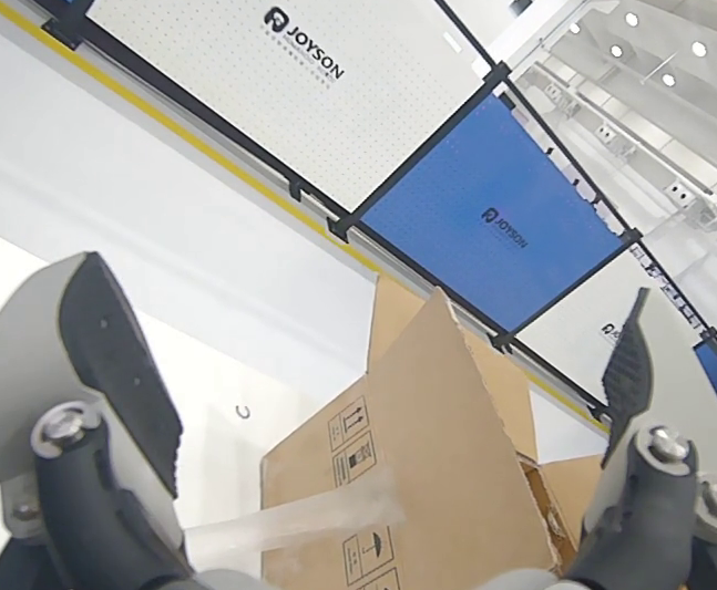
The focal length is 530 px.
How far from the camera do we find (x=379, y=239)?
288.7cm

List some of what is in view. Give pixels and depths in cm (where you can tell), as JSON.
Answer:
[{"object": "box", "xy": [418, 458], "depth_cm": 36.4}, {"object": "clear plastic strip", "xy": [295, 523]}]

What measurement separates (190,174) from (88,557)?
2.14 metres

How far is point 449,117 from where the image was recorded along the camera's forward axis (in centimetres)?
247.4

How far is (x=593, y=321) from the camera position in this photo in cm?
357.1

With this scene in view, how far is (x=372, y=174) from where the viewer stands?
2.62 m

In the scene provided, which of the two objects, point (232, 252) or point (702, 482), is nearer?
point (702, 482)

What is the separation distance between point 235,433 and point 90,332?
0.49 meters

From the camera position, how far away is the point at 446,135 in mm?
2532

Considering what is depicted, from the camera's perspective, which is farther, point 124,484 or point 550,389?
point 550,389

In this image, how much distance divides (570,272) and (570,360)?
843mm

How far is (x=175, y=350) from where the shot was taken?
0.57 meters

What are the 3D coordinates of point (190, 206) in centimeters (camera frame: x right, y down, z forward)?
(-61.3, -32.5, 193.2)

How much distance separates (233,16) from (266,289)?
1099 mm

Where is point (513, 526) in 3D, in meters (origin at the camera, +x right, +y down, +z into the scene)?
(0.081, 0.121, 0.277)

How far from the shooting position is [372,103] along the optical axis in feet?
7.77

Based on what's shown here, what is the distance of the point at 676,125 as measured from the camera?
639.5cm

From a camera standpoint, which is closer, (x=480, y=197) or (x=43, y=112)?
(x=43, y=112)
